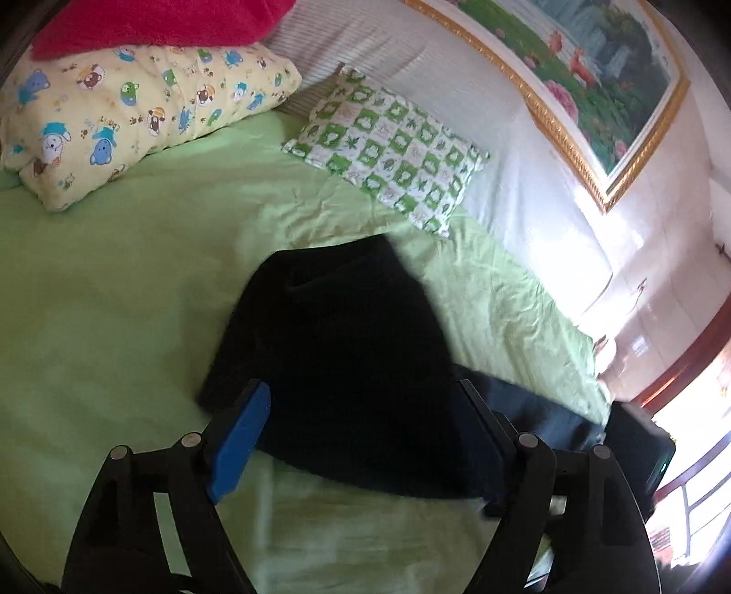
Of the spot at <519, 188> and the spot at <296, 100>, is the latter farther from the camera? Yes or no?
no

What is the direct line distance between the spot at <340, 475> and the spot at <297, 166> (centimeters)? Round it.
44

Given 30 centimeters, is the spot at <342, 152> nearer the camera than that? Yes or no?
no

